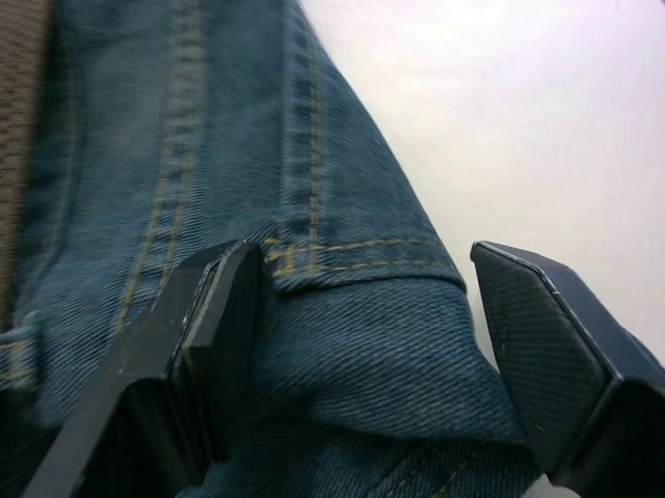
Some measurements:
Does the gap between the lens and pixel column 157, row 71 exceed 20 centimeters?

Nope.

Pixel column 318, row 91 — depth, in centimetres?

11.2 centimeters.

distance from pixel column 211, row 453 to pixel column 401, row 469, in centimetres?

3.8 centimeters.

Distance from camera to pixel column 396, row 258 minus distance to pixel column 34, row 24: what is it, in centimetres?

-6.6 centimeters.

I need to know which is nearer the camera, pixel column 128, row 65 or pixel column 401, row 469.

Pixel column 401, row 469.

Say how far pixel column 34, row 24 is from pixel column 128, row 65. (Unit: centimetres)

5.4 centimeters.

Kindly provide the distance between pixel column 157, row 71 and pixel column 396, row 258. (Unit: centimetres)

10.4 centimeters.

